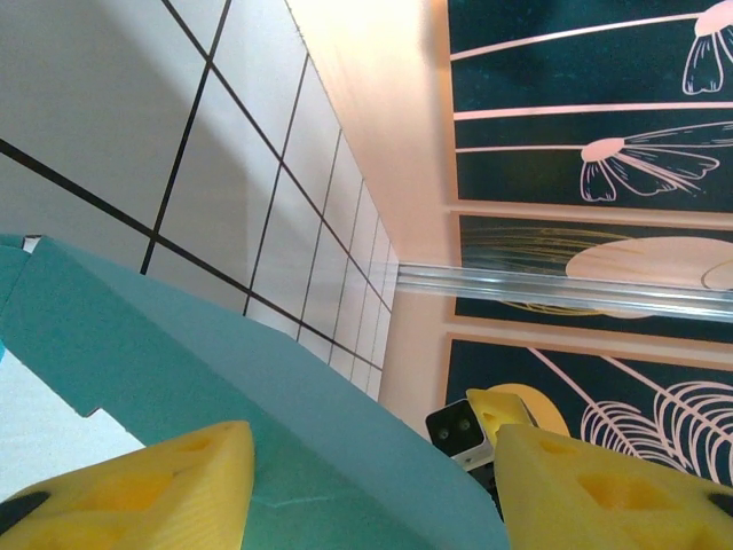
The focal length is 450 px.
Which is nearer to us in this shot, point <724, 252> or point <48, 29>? point <48, 29>
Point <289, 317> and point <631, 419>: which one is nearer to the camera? point <289, 317>
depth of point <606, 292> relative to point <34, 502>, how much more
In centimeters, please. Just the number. 69.1
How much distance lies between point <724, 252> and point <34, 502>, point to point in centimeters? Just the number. 73.0
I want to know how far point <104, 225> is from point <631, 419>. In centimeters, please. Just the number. 78.8
